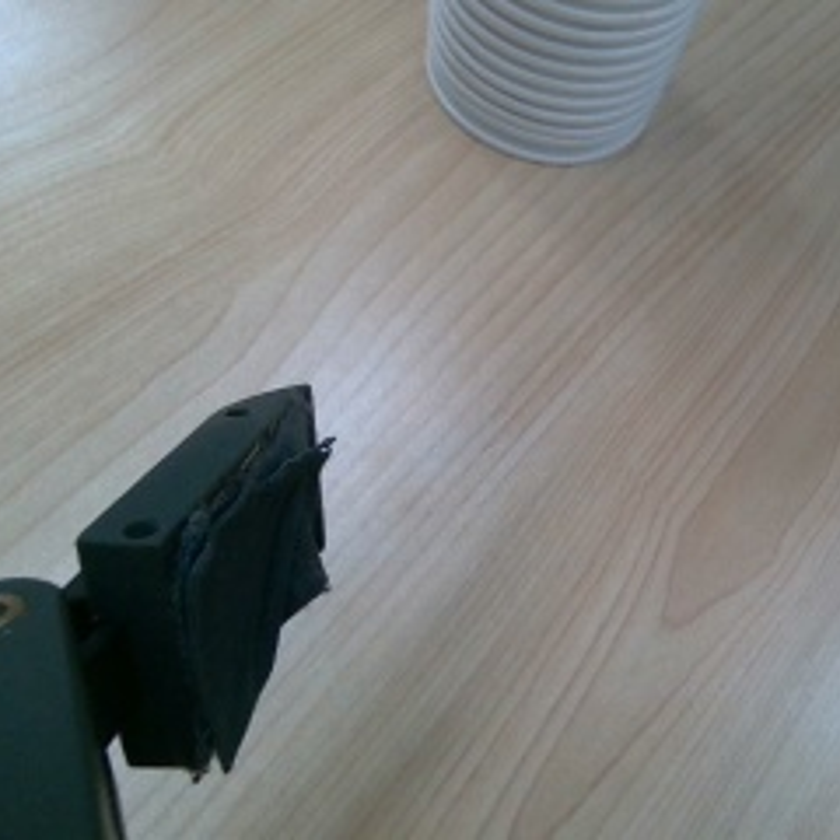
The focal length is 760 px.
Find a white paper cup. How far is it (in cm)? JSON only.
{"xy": [551, 68], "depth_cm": 19.1}
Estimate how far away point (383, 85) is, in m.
0.221
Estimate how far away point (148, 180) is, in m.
0.194
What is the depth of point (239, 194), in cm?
19.7
